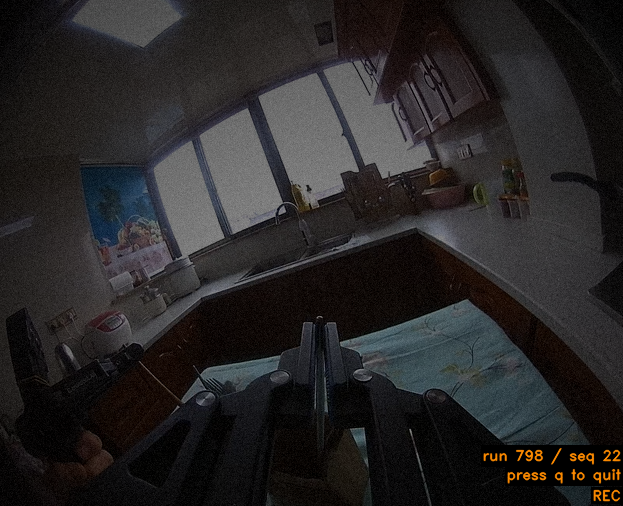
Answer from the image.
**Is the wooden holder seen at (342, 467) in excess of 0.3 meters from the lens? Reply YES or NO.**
NO

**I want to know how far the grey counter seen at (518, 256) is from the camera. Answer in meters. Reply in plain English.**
Measured from the camera, the grey counter seen at (518, 256) is 0.48 meters away.

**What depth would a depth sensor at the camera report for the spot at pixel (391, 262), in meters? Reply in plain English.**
The estimated depth of the spot at pixel (391, 262) from the camera is 1.17 meters.

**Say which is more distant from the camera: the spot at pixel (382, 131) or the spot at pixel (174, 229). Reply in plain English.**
Of the two, the spot at pixel (382, 131) and the spot at pixel (174, 229), the farther is the spot at pixel (174, 229).

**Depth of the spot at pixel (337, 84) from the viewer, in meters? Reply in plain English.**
The camera is separated from the spot at pixel (337, 84) by 1.55 meters.

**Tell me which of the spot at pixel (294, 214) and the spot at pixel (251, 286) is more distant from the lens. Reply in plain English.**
Of the spot at pixel (294, 214) and the spot at pixel (251, 286), the one farther from the camera is the spot at pixel (294, 214).

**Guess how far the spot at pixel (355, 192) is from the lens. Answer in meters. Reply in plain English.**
The depth of the spot at pixel (355, 192) is 1.49 meters.

